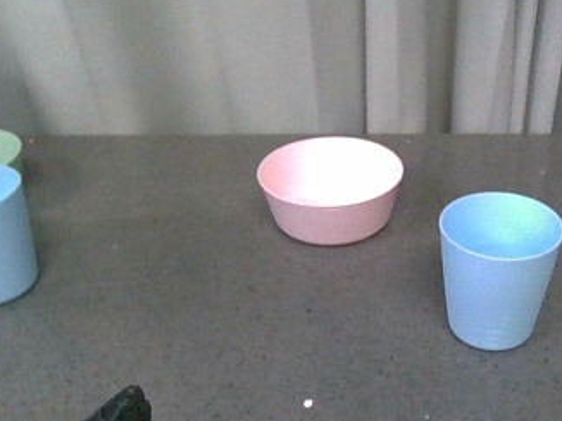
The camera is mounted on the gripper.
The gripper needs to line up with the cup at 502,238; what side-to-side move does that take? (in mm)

That's 79 mm to the right.

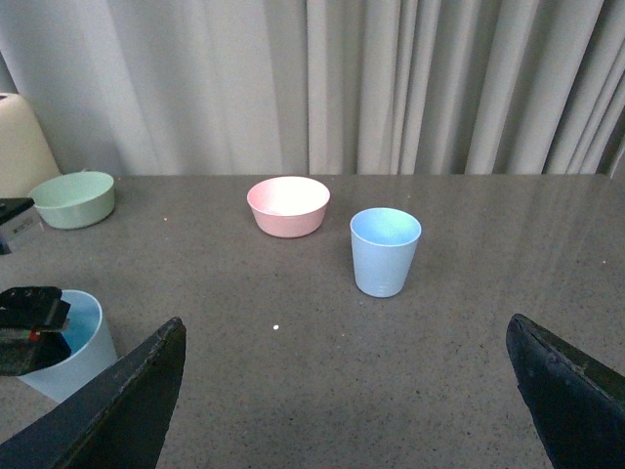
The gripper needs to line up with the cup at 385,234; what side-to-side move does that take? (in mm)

That's 79 mm to the right.

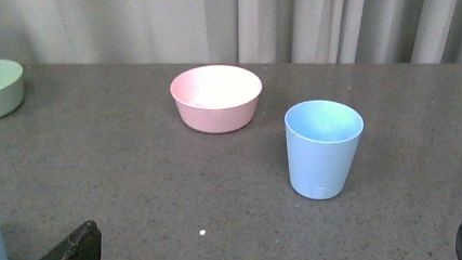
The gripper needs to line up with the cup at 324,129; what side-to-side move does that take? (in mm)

That's 81 mm to the right.

